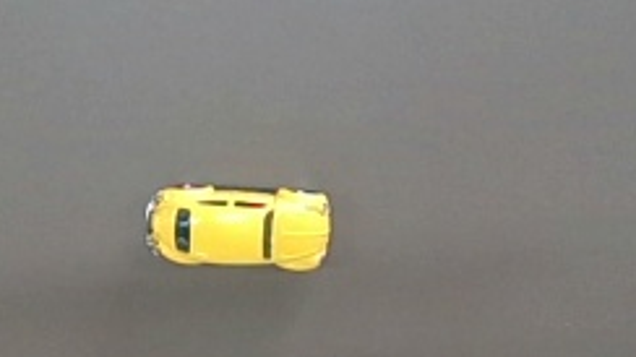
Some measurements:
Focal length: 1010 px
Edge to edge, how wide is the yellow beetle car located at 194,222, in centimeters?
4.5 centimeters
